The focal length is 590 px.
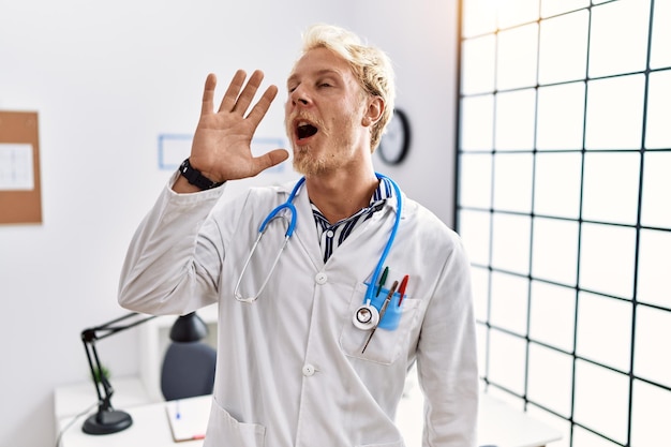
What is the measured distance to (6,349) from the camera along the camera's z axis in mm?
2949

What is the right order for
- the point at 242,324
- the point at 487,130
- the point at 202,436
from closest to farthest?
the point at 242,324 → the point at 202,436 → the point at 487,130

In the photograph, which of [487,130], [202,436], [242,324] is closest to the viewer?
[242,324]

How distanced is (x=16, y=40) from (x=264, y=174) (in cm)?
141

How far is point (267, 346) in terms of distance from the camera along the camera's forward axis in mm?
1261

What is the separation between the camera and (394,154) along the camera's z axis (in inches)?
129

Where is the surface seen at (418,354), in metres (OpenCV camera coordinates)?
(0.19, 0.30, 1.35)

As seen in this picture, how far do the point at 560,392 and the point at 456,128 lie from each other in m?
1.30

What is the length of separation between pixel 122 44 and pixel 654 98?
249 cm

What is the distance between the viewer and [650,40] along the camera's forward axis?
2.01 meters

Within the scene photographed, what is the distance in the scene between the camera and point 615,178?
7.14 ft

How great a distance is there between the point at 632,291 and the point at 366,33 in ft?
7.11

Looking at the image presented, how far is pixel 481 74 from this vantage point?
2.79 meters

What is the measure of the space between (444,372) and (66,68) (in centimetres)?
256

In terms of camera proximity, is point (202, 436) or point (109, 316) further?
point (109, 316)

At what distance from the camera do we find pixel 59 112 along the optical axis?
2.97 meters

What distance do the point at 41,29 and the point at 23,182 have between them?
0.76 m

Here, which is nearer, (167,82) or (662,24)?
(662,24)

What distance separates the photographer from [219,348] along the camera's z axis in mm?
1317

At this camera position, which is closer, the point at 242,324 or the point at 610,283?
the point at 242,324

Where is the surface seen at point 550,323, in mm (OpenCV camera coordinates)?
(905, 420, 2480)

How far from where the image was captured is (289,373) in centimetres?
124

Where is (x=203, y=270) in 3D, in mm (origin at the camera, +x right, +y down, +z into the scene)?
(-283, 101, 1258)
